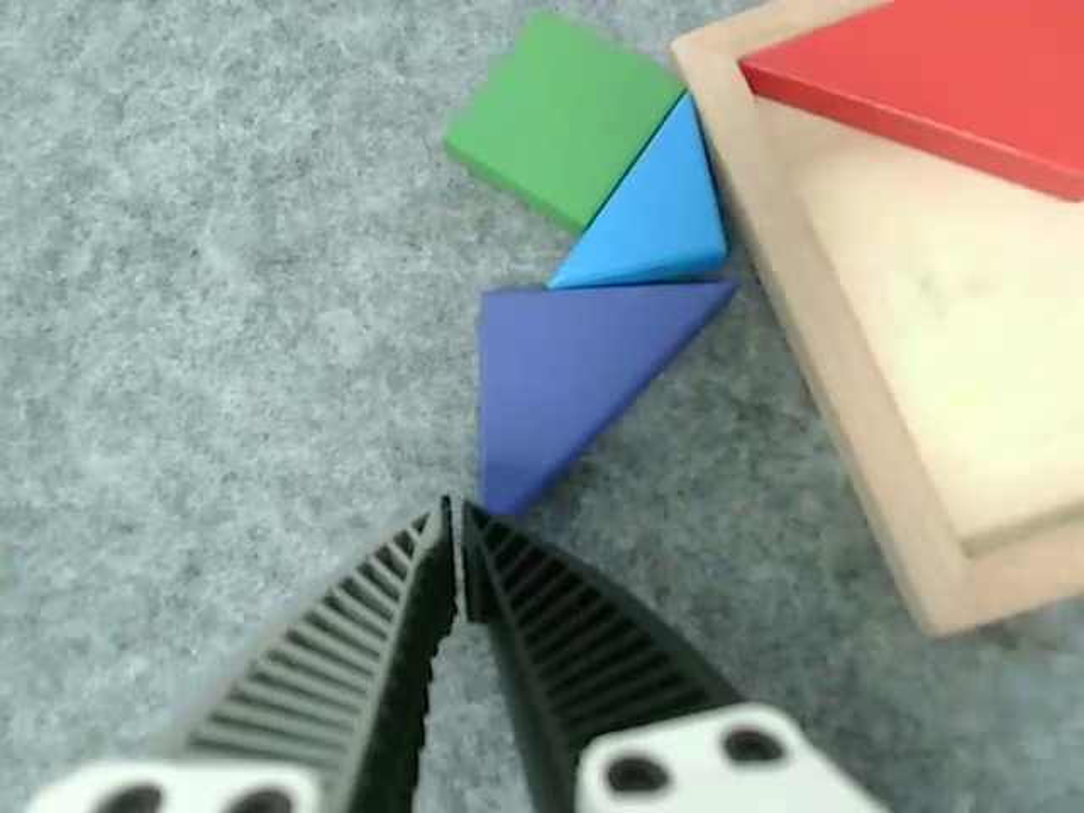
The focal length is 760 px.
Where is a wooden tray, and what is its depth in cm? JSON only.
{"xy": [923, 278], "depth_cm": 14.1}
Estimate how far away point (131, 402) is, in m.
0.158
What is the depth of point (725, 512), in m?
0.139
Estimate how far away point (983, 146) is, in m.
0.138
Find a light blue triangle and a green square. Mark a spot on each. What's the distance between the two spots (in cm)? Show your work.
Light blue triangle: at (656, 232), depth ≈ 14.3 cm
Green square: at (569, 105), depth ≈ 15.1 cm
Difference in the image plane ≈ 3.1 cm
Depth difference = 15.1 - 14.3 = 0.8 cm
Total distance = √(difference in the image plane² + depth difference²) = √(3.1² + 0.8²) = 3.2 cm
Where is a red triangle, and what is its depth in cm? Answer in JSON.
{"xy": [969, 83], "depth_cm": 14.1}
